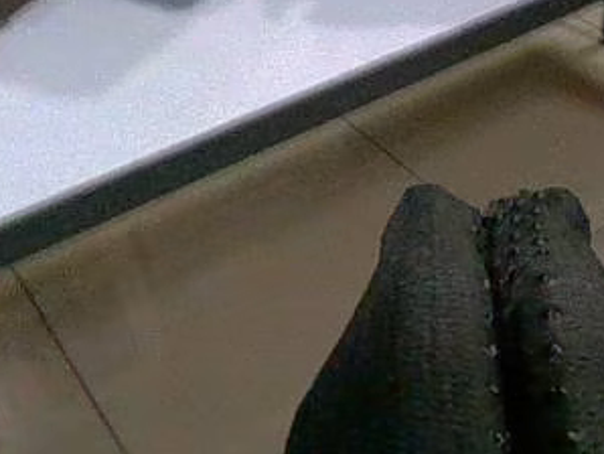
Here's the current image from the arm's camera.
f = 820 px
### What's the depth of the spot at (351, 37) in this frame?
26.9 cm

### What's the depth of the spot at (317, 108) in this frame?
25.6 cm

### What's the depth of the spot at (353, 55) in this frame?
26.1 cm

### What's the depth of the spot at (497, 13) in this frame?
27.6 cm

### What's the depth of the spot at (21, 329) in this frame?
104.0 cm

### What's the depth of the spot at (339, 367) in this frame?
6.9 cm

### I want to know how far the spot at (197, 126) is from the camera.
24.3 cm

